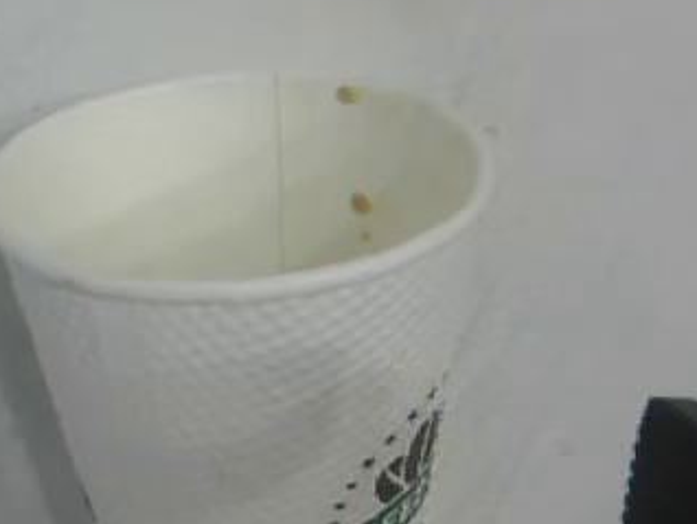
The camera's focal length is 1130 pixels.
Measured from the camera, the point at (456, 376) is 0.277 m away.
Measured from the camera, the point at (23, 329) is 0.269 m away.
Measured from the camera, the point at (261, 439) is 0.173 m away.
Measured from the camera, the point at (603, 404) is 0.282 m away.
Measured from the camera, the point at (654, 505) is 0.122 m away.
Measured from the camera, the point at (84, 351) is 0.169 m away.
